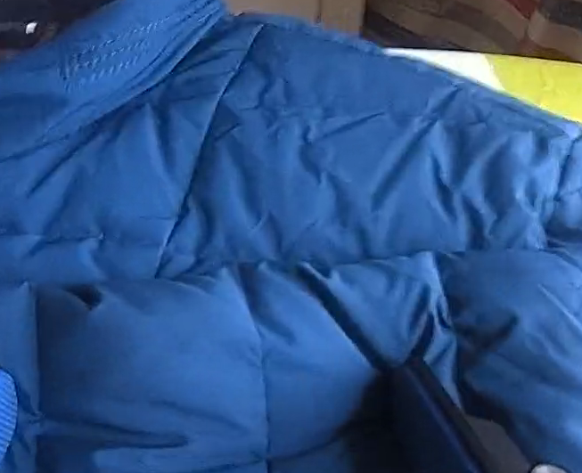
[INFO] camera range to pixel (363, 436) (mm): 106
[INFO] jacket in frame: YES.
